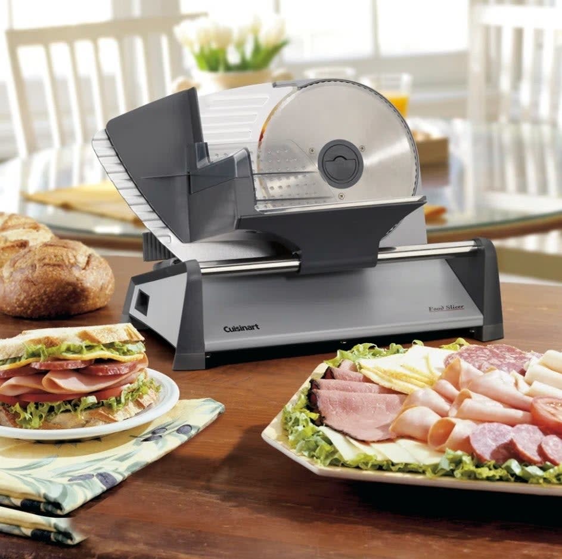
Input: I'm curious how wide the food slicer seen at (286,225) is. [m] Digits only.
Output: 0.338
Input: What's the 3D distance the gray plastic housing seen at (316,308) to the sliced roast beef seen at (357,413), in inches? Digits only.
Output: 13.9
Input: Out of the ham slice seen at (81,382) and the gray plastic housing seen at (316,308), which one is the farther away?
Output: gray plastic housing
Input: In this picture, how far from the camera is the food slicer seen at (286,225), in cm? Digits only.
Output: 165.3
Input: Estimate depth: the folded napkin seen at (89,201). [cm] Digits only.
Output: 250.7
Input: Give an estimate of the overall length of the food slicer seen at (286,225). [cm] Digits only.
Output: 47.9
